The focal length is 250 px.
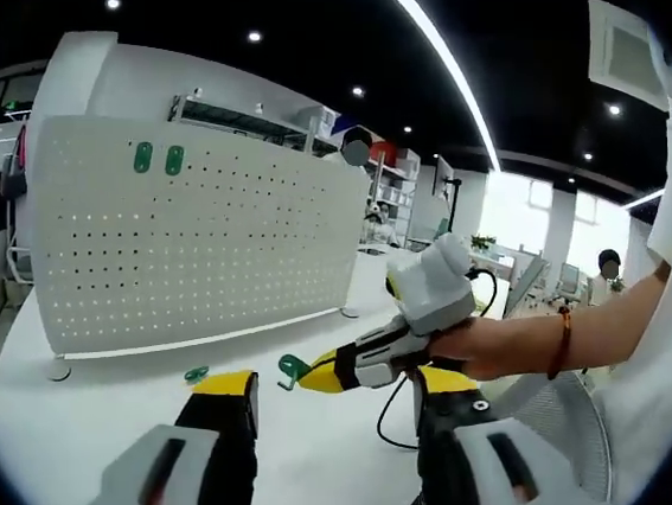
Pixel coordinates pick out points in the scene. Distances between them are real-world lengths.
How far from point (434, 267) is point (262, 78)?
3.334 meters

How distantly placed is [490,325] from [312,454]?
0.806ft

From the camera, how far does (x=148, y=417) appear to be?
0.647 ft

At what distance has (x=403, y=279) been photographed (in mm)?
201

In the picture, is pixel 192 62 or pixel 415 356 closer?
pixel 415 356

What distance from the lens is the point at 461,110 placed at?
3161 mm

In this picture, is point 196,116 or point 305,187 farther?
point 196,116

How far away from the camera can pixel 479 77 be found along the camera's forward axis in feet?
7.043

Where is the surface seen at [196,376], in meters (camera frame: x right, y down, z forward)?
(-0.210, 0.186, 0.301)

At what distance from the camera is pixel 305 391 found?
1.132 ft

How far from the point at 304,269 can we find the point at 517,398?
0.483 m

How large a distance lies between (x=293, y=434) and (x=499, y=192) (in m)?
5.987

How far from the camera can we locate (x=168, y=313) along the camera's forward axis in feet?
1.121

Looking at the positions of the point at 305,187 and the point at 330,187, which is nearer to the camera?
the point at 305,187

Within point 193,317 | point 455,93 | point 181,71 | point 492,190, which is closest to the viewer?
point 193,317

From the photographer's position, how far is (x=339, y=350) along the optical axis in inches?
9.77

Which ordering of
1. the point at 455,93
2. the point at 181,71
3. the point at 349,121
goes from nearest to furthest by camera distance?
the point at 181,71 → the point at 455,93 → the point at 349,121

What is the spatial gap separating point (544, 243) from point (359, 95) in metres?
4.792

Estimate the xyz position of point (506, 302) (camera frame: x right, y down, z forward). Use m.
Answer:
(0.839, 0.244, 1.006)

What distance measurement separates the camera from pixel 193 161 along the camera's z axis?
0.317 m

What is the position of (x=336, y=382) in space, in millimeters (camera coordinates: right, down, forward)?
(0, 119, 208)

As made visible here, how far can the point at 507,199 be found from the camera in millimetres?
4556

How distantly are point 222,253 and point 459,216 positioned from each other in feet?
18.533
